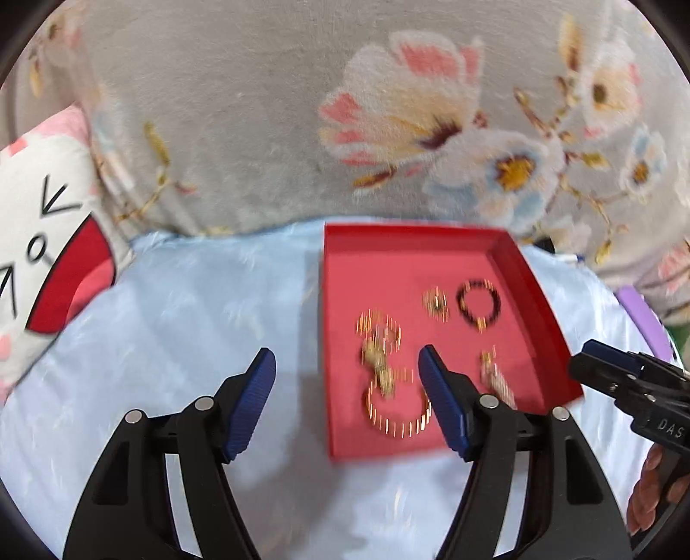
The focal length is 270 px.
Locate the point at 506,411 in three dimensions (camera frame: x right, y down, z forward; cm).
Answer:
(5.0, 4.1, 6.4)

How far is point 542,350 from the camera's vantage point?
232 mm

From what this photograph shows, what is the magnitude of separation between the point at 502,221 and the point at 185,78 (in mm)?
485

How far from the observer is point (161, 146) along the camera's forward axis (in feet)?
0.833

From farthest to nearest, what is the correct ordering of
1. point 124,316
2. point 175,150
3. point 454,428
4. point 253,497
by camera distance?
point 175,150, point 124,316, point 253,497, point 454,428

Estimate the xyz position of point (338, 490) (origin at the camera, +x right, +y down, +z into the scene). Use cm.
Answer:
(-0.5, 16.3, 15.9)

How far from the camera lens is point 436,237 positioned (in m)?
0.317

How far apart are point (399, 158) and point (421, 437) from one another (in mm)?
303

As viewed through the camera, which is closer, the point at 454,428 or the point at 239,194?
the point at 454,428

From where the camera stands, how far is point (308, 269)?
12.80 inches

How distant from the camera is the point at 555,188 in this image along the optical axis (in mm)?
299

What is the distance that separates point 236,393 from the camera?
7.8cm

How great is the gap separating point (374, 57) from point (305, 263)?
25.7cm

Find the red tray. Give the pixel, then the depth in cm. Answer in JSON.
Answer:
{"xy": [531, 293], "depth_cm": 26.0}

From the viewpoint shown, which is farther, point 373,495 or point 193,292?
point 193,292

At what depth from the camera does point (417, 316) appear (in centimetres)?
27.6

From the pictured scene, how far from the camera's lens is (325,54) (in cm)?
19.4

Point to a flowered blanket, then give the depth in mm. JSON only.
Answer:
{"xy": [259, 129], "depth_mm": 261}

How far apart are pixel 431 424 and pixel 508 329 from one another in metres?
0.149
